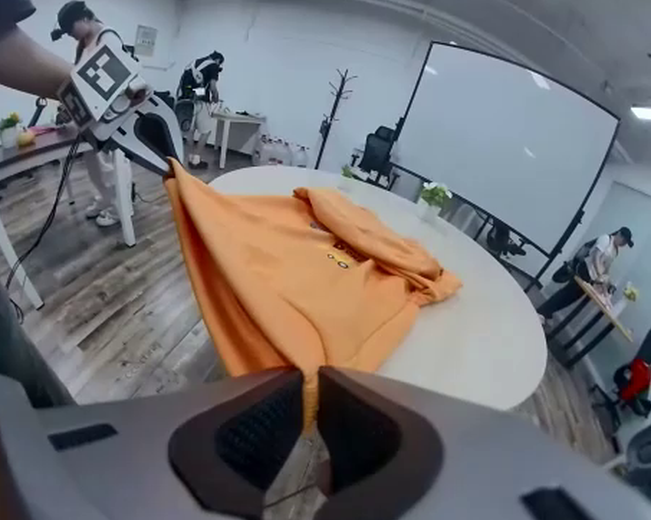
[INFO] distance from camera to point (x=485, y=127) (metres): 0.980
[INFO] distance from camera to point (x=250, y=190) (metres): 0.507
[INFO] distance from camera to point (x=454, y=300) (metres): 0.380
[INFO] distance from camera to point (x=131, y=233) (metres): 1.115
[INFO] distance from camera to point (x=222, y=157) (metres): 2.761
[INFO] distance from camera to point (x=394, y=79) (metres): 2.490
